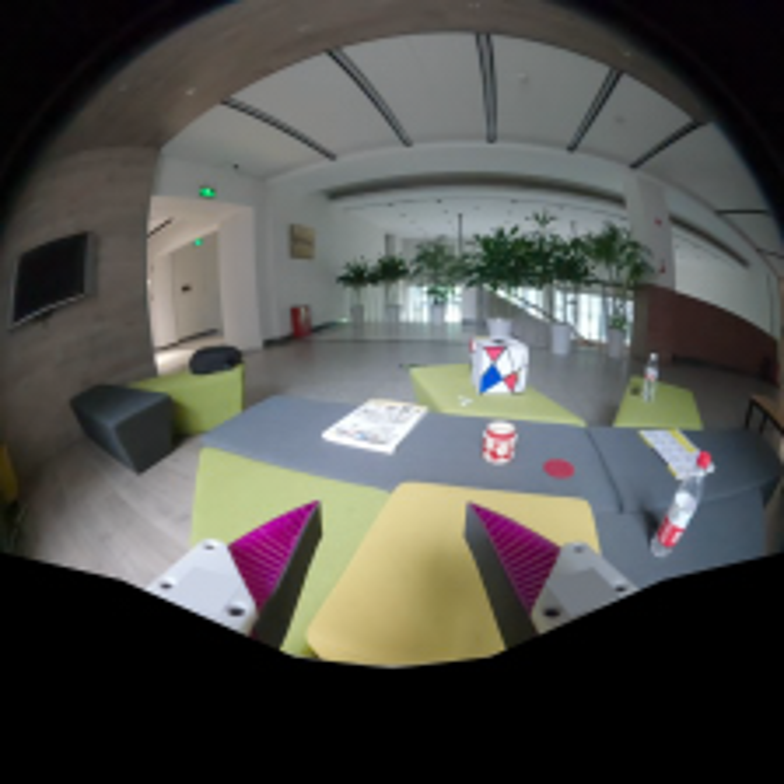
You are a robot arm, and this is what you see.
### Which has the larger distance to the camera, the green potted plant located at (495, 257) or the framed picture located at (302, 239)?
the framed picture

